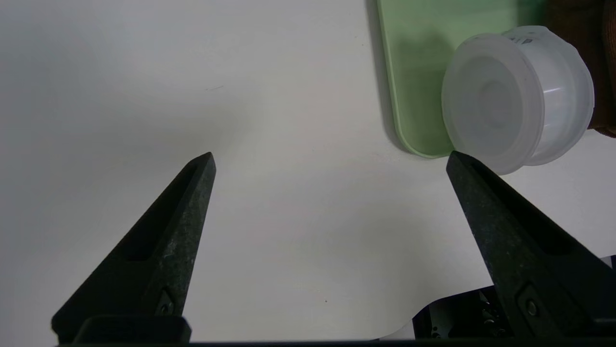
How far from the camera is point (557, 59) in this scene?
0.197m

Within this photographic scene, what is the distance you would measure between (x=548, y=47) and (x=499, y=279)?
0.617 ft

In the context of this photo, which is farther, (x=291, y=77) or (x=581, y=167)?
(x=581, y=167)

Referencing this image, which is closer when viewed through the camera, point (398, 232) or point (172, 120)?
point (172, 120)

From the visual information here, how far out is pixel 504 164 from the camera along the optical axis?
22.9 centimetres

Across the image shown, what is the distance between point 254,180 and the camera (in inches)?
11.01

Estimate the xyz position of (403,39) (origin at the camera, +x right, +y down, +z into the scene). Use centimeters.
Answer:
(9.0, -12.1, 28.4)

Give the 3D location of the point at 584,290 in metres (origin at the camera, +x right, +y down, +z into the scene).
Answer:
(0.059, 0.025, 0.065)

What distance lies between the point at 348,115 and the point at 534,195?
8.24 inches

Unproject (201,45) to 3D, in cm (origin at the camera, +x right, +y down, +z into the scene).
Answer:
(-8.8, -10.8, 26.5)

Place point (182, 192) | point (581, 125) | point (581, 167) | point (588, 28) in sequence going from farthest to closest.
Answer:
point (581, 167)
point (588, 28)
point (581, 125)
point (182, 192)

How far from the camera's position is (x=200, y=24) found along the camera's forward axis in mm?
264

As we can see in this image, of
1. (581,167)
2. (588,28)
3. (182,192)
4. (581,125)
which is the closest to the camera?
(182,192)

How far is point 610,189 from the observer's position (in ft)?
1.053

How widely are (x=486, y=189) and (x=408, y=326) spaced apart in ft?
0.861

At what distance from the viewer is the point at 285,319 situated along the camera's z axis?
29.3 centimetres

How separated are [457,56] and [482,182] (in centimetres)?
19.1

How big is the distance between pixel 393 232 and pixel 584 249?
0.229 meters

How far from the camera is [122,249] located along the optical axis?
0.076 metres

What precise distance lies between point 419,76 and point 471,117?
2.46 inches

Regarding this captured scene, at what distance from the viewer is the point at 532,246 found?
0.076 metres

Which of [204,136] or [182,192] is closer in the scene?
[182,192]

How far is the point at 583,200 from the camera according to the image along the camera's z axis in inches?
12.54
